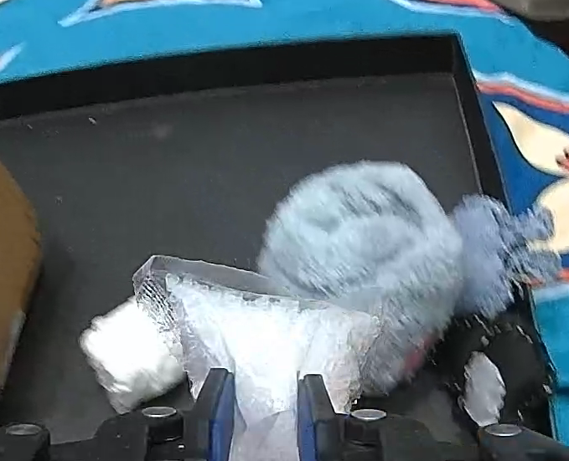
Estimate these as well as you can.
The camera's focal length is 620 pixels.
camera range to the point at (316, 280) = 23.0 cm.
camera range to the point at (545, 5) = 49.6 cm.
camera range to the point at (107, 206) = 35.6 cm.
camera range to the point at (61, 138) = 40.4 cm.
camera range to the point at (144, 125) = 39.8 cm.
